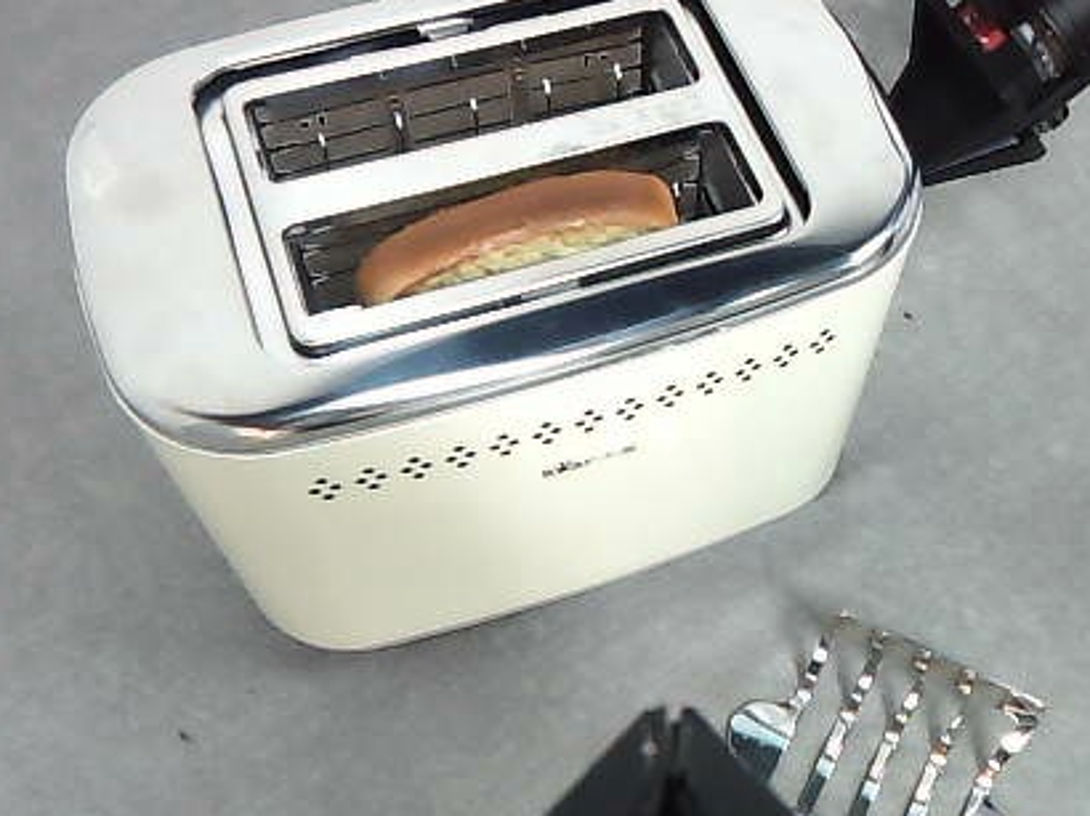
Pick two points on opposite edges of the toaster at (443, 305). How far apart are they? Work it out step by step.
Physical size ≈ 23.6 cm
Edge pixels: (113, 391), (916, 183)
Size in the image = √((916 - 113)² + (391 - 183)²) = 830 px
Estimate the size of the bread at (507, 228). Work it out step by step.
Physical size ≈ 9.3 cm
Edge pixels: (359, 267), (665, 187)
Size in the image = √((665 - 359)² + (267 - 187)²) = 316 px
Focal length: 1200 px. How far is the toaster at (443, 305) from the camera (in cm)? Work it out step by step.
Depth = focal length · physical size / size in the image = 1200 · 23.6 / 830 = 34.1 cm
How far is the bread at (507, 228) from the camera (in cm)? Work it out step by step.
Depth = focal length · physical size / size in the image = 1200 · 9.3 / 316 = 35.3 cm
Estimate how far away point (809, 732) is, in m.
0.473
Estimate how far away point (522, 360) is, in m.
0.329
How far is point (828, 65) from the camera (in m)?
0.386
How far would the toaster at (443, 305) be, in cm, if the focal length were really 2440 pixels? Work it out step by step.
Depth = focal length · physical size / size in the image = 2440 · 23.6 / 830 = 69.4 cm
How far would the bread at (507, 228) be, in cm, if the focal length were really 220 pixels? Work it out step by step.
Depth = focal length · physical size / size in the image = 220 · 9.3 / 316 = 6.5 cm
